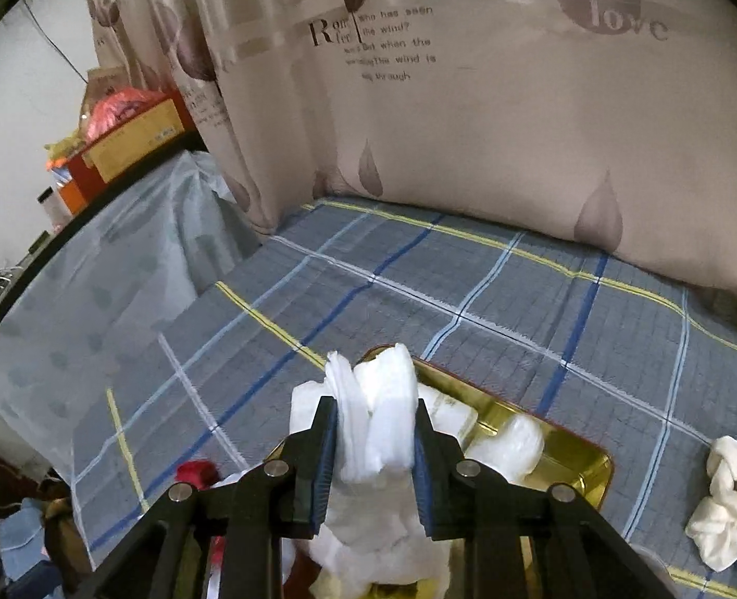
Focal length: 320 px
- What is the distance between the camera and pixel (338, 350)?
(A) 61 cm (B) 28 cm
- (B) 28 cm
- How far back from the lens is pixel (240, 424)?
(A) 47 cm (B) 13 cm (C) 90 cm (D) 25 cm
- (D) 25 cm
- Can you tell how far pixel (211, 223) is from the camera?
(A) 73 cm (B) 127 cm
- (A) 73 cm
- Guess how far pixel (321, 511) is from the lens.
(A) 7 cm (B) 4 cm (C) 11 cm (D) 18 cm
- (A) 7 cm
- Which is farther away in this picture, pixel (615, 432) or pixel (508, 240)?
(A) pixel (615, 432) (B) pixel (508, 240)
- (B) pixel (508, 240)
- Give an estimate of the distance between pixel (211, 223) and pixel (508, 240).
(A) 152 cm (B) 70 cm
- (B) 70 cm
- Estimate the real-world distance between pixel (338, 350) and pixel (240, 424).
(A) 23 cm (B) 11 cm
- (B) 11 cm
